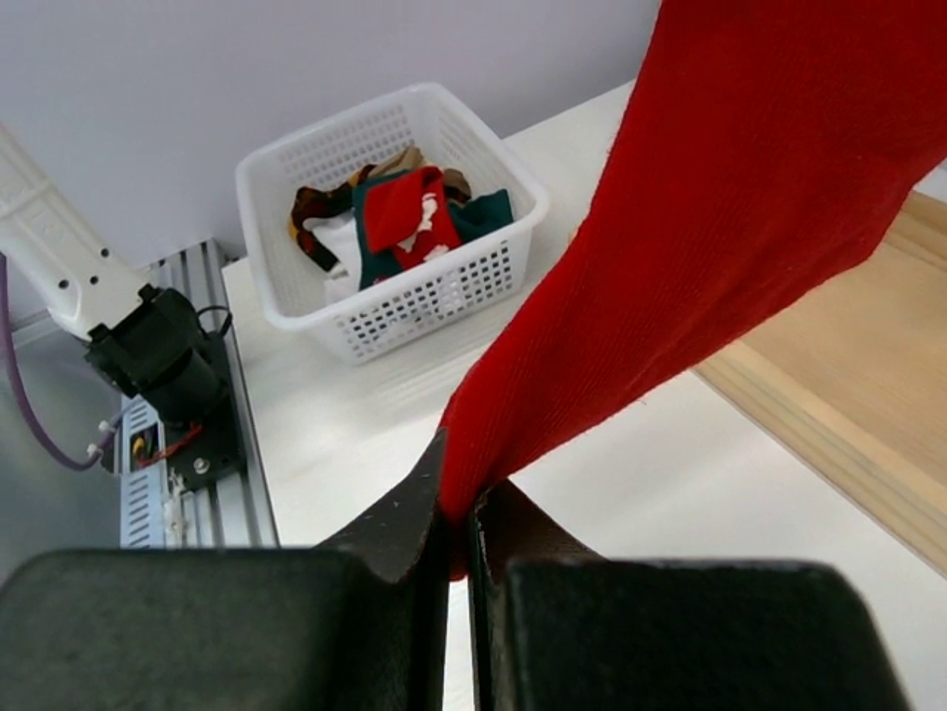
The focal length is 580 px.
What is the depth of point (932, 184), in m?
0.547
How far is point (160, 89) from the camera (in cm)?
65.4
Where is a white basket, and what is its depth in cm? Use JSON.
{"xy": [416, 302], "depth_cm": 51.2}
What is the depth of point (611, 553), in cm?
39.3
